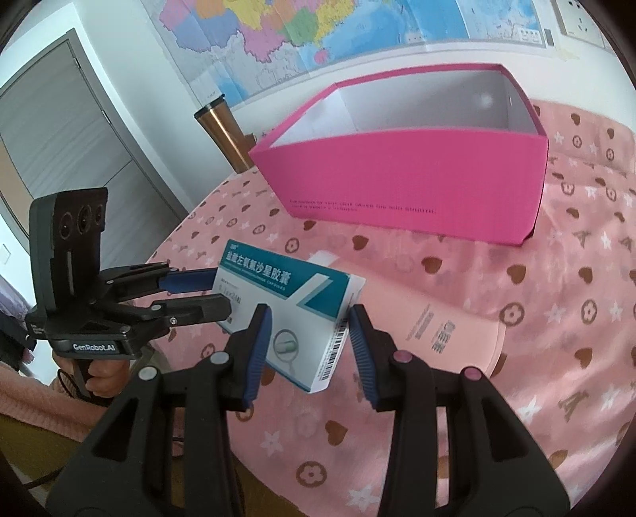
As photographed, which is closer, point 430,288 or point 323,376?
point 323,376

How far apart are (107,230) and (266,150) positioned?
136.0cm

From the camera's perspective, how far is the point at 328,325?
0.11 meters

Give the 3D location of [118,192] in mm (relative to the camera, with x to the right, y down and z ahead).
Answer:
(-1080, -327, 1056)

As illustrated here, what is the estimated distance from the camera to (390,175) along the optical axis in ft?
0.61

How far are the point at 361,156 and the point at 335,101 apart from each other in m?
0.25

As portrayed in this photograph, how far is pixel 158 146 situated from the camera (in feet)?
3.64

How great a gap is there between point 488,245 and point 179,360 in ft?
1.10

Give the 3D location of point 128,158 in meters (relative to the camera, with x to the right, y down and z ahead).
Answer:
(-1.039, -0.526, 1.056)

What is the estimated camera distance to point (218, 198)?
501mm

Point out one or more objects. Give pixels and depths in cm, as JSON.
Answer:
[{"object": "peach tube", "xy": [449, 330], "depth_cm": 13.1}, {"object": "bronze tumbler", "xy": [221, 131], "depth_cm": 49.1}]

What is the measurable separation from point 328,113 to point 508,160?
315 mm

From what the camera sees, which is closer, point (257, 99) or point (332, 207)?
point (332, 207)

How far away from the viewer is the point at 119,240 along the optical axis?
43.46 inches

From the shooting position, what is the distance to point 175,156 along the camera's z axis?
1.10 meters

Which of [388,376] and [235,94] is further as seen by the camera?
[235,94]

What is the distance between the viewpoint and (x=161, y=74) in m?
0.62

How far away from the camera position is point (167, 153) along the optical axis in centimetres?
112.0
